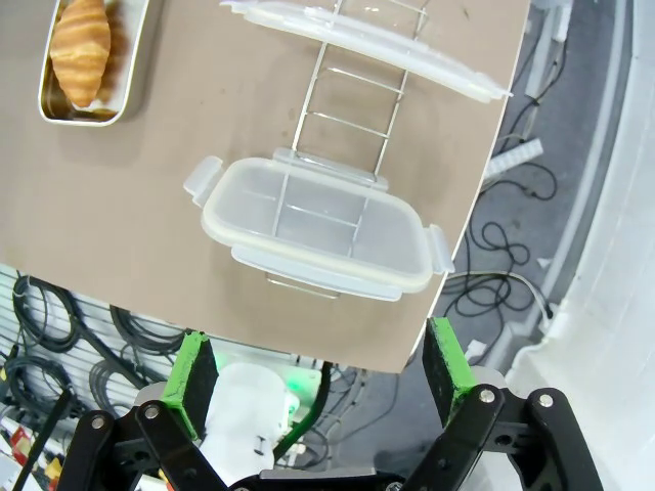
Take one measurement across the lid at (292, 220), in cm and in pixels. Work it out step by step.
True span ≈ 22.2 cm
Edge pixels: (189, 191), (452, 266)
Span in the image = √((452 − 189)² + (266 − 191)²) = 273 px
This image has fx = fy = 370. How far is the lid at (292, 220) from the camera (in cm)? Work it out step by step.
Depth = focal length × true span / span in the image = 370 × 22.2 / 273 = 30.1 cm
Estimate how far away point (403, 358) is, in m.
0.47
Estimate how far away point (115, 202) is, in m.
0.40
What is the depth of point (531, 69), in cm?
112.2
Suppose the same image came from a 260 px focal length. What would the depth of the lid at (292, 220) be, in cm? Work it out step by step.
Depth = focal length × true span / span in the image = 260 × 22.2 / 273 = 21.1 cm
